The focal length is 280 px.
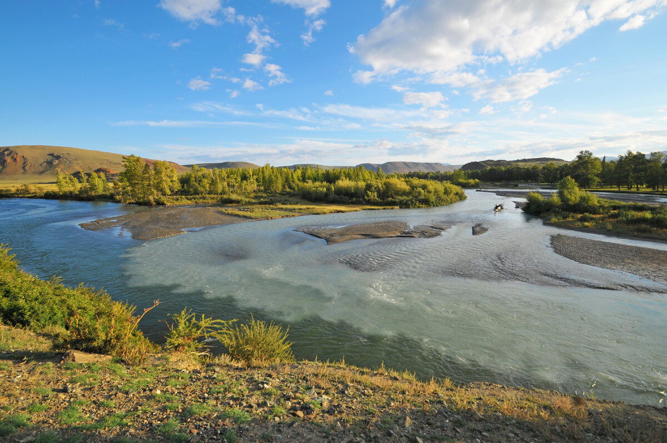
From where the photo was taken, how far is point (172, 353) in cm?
834

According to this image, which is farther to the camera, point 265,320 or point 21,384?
point 265,320

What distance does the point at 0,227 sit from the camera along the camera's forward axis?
3378 cm

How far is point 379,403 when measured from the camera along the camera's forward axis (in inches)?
249

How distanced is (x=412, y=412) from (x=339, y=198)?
6053 cm

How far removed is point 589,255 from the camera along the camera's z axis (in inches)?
831

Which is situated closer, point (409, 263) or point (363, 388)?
point (363, 388)

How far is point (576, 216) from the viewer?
34.8 m

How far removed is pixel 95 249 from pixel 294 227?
19221mm

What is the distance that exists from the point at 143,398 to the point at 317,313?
7.77 meters

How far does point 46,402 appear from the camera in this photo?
4.80m

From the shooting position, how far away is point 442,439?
5055mm

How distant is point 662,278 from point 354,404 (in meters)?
21.6

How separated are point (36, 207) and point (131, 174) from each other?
18.6 metres

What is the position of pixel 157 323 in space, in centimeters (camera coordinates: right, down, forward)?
(-736, 426, 1149)

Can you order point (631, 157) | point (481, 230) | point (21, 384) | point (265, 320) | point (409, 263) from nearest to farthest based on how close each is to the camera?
1. point (21, 384)
2. point (265, 320)
3. point (409, 263)
4. point (481, 230)
5. point (631, 157)

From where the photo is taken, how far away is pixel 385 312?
499 inches

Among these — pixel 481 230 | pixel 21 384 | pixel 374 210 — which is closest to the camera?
pixel 21 384

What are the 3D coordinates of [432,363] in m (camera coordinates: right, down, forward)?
(3.26, 4.68, 9.10)

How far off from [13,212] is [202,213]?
1339 inches

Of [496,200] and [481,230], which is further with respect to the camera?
[496,200]

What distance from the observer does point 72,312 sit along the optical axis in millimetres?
8883

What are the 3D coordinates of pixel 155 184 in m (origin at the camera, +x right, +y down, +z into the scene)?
(-38.61, -7.98, 59.94)
